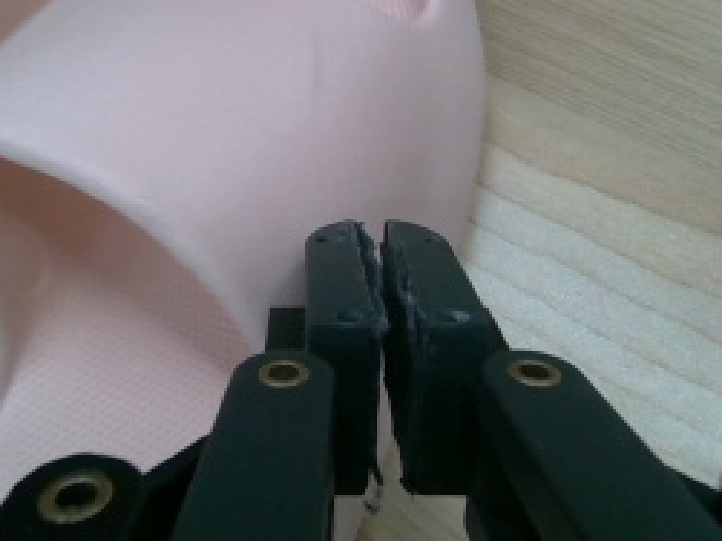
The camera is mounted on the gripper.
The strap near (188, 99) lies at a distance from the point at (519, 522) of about 0.074 meters.
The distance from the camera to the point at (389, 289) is 0.095 meters.
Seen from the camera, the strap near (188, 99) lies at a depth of 0.095 meters.
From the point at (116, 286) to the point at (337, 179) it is 0.085 meters.
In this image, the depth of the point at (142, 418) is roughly 0.157 meters.
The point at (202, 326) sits 0.163 meters from the camera.
